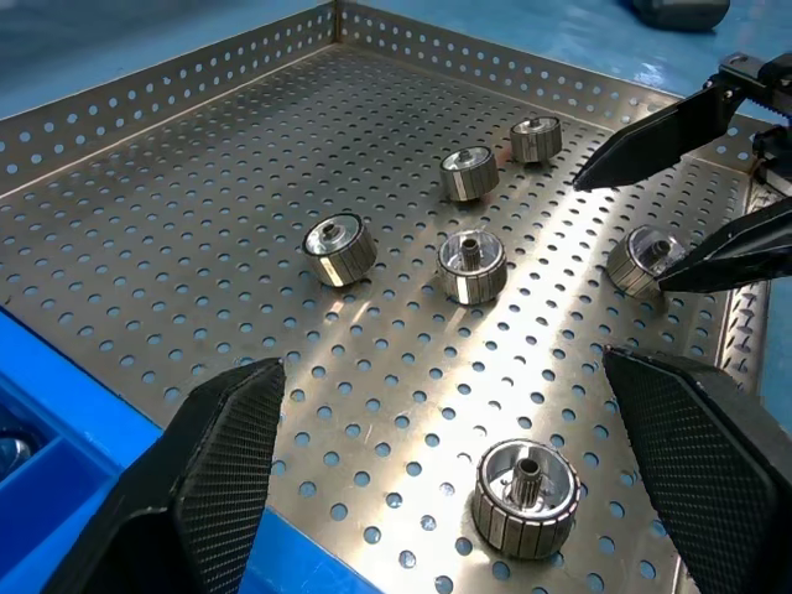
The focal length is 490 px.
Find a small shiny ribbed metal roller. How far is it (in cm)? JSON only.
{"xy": [537, 142], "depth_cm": 33.8}
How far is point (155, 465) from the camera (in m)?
0.066
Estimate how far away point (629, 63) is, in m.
0.475
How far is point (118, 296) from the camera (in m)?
0.252
